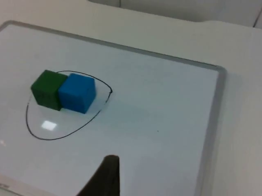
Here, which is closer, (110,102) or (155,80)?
(110,102)

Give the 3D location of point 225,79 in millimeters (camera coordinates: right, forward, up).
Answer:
(207, 548, 56)

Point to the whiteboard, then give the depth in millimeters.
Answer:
(172, 122), 466 millimeters

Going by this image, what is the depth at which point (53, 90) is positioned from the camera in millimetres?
446

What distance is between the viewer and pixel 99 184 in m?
0.090

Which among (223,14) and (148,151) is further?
(223,14)

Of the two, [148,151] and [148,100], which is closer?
[148,151]

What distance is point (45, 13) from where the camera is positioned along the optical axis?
728 mm

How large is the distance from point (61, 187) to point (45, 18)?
1.676 ft

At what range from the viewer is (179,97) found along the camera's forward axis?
0.508 meters

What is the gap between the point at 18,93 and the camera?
511mm

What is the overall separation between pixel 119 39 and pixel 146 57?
3.98 inches

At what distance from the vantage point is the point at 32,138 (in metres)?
0.440

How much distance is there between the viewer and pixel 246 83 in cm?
54.4

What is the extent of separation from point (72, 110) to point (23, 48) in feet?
0.812

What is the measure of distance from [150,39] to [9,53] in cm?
34.8

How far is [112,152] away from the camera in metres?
0.423

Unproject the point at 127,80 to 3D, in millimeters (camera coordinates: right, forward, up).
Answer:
(-7, 540, 52)
